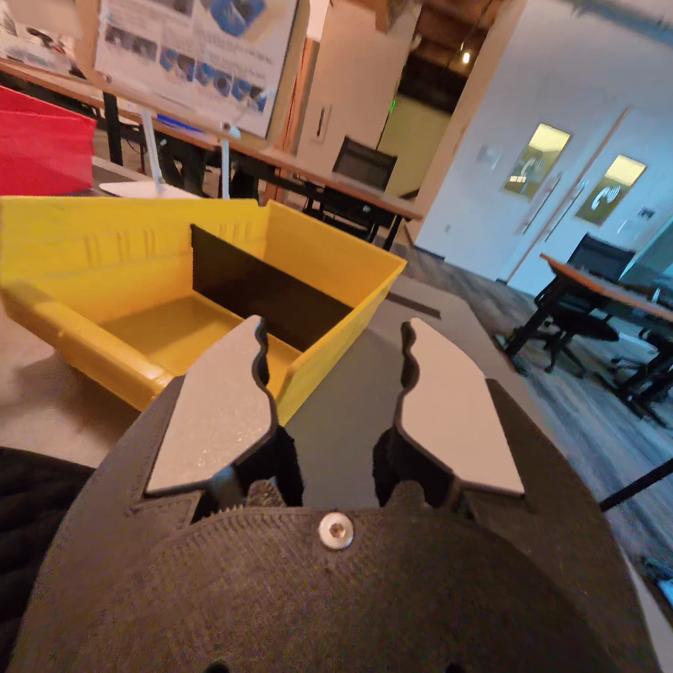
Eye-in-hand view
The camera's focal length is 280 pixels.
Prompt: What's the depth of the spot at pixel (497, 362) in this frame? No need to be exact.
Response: about 0.5 metres

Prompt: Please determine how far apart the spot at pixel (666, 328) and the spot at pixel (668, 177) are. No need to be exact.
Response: about 3.6 metres

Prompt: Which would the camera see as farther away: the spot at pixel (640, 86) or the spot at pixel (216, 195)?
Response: the spot at pixel (640, 86)

